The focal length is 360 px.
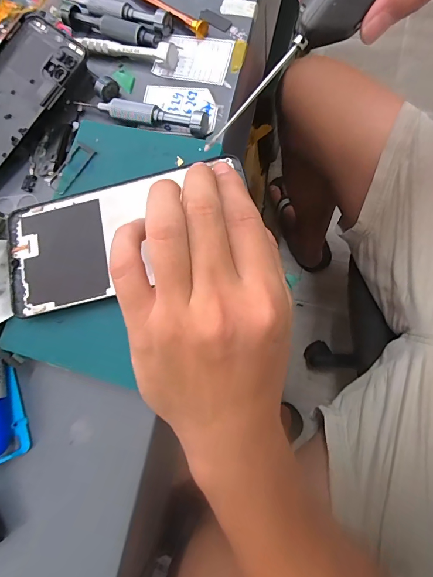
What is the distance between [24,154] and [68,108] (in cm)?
4.9

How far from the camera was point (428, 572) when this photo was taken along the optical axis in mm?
389

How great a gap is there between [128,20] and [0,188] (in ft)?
0.54

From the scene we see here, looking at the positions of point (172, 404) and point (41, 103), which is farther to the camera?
point (41, 103)

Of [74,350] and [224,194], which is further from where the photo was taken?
[74,350]

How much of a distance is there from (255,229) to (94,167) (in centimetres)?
13.3

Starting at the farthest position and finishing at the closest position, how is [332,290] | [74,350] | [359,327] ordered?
[332,290] > [359,327] > [74,350]

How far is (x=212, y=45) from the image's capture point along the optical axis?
25.6 cm

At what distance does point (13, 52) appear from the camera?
264 mm

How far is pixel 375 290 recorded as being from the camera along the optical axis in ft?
1.68

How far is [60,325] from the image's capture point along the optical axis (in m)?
0.23

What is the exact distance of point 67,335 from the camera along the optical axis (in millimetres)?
230

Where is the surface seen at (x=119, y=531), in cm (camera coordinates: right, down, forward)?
(-6.1, 15.1, 25.3)

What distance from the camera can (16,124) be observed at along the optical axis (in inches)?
10.27

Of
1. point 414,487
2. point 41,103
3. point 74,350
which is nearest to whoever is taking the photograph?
point 74,350

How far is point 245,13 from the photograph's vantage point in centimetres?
25.7

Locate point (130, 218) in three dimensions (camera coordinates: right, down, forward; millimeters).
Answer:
(-55, -47, 225)

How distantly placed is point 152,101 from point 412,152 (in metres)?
0.33

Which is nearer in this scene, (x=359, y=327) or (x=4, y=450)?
(x=4, y=450)

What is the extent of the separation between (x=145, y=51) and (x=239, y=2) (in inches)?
3.40

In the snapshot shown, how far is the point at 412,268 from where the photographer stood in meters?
0.44

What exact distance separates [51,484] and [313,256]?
756 mm

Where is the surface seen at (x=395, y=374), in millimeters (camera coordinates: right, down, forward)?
(217, 99, 448)
